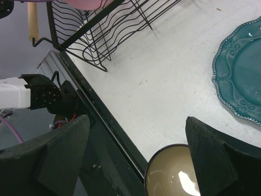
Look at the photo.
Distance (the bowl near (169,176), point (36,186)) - 0.29 meters
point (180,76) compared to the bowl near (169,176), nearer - The bowl near (169,176)
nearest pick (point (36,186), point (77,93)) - Point (36,186)
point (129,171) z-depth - 0.38 meters
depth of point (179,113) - 0.36 meters
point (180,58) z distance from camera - 0.39 meters
